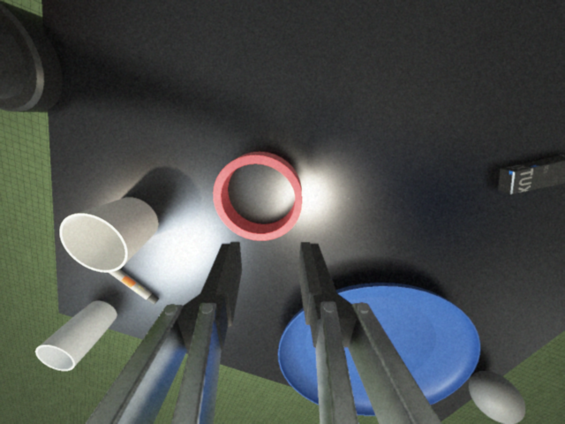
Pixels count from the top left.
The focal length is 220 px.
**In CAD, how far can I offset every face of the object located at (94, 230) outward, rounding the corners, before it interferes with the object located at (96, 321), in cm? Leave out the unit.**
13.1

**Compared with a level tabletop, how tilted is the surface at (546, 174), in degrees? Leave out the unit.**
0

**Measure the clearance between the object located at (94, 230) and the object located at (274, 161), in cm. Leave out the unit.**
8.5

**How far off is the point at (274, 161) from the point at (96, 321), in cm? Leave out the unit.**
33.7

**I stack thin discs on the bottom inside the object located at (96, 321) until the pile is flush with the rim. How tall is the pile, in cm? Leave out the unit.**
6.8

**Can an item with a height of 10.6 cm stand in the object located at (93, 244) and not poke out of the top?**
Nope

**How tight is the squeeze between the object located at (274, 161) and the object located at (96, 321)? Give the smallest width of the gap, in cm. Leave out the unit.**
25.2

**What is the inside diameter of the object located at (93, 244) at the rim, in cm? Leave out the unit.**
6.3

